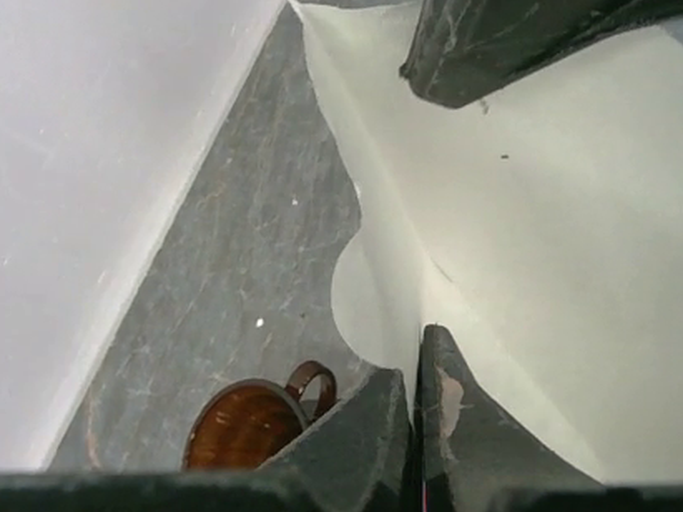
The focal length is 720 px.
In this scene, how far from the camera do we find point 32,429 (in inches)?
27.06

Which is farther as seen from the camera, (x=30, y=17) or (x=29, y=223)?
(x=29, y=223)

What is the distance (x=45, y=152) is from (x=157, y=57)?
0.118 metres

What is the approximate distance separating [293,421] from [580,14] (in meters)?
0.417

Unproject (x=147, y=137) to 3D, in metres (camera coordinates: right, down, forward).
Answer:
(-0.165, -0.103, 0.645)

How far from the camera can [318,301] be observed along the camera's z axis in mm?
538

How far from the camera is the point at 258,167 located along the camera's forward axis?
0.612 meters

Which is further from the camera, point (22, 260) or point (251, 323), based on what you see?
point (22, 260)

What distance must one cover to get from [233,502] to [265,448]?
470 millimetres

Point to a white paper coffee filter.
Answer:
(577,250)

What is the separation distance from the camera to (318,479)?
0.250ft

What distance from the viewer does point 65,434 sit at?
678 millimetres

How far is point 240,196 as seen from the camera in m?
0.617

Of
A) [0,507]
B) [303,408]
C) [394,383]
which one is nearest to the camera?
[0,507]

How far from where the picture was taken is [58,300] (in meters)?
0.657

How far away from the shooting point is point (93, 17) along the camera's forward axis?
57.7 cm

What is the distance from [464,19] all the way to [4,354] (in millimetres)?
644

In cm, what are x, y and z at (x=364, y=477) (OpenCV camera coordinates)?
(0.3, 2.3, 7.6)
